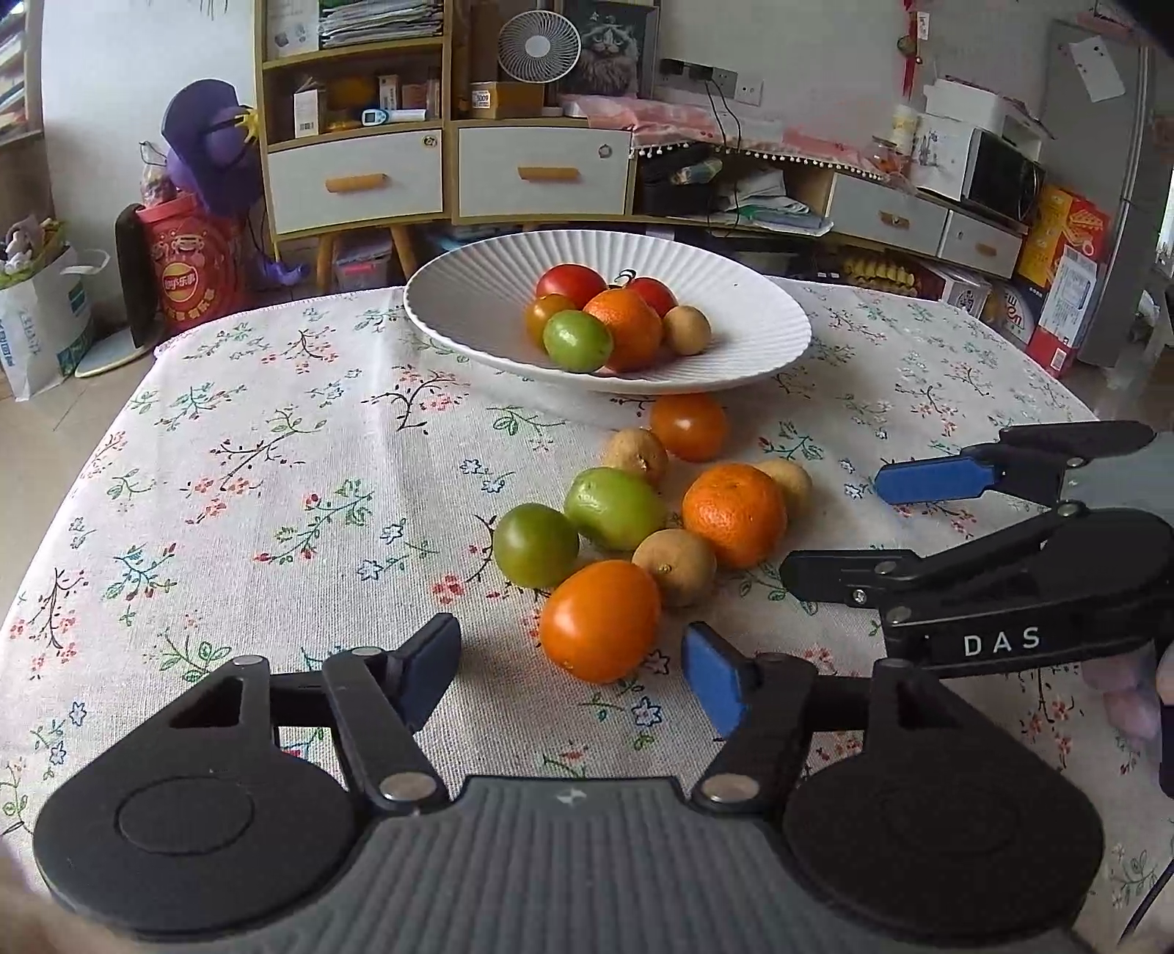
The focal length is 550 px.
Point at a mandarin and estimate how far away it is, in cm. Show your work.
Pixel: (734, 515)
Endpoints: (699, 475), (774, 549)
Size in the image = sqrt((774 - 699)^2 + (549 - 475)^2) = 105 px
Actual size: about 3.4 cm
Depth = focal length * actual size / size in the image = 550 * 3.4 / 105 = 17.8 cm
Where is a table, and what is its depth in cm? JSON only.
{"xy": [257, 478], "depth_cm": 19.8}
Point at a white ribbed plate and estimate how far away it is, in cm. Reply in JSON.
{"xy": [469, 309], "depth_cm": 25.9}
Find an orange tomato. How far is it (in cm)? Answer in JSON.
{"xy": [599, 621], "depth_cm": 13.5}
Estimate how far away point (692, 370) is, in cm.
23.1
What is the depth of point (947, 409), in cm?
27.3
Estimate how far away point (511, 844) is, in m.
0.051
